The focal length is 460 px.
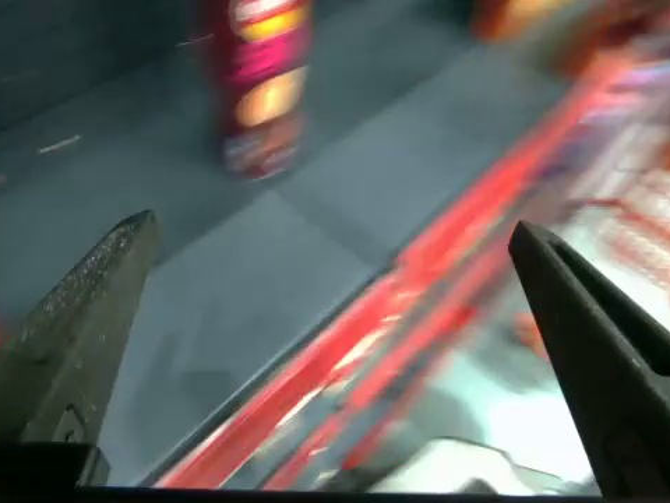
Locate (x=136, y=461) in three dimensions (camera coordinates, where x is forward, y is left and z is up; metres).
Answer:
(0.265, 0.121, -0.128)

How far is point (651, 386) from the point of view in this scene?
0.261 feet

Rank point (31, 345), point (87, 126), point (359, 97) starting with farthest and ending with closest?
1. point (359, 97)
2. point (87, 126)
3. point (31, 345)

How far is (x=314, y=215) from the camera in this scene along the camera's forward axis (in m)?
0.395

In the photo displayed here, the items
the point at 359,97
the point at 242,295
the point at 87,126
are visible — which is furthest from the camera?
the point at 359,97

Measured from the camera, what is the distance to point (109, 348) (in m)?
0.093

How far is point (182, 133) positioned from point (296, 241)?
0.542 feet

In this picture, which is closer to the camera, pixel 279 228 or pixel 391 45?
pixel 279 228

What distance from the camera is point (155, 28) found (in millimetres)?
416

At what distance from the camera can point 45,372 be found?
0.071 meters

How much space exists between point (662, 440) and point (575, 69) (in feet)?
1.891

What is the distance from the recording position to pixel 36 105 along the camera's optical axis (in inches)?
15.16

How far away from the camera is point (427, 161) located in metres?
0.451

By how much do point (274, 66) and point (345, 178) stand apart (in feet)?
0.424

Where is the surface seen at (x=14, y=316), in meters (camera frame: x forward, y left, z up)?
(0.307, 0.230, -0.047)

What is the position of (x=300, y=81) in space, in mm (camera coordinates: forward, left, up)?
(497, 38, 184)

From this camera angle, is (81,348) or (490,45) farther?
(490,45)

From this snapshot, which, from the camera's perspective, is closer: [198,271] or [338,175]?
[198,271]

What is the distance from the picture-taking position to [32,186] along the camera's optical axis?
370 millimetres

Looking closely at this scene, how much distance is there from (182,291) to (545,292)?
27.9 centimetres

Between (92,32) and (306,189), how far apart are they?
227mm

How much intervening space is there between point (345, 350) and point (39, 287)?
236 millimetres

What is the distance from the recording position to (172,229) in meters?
0.367
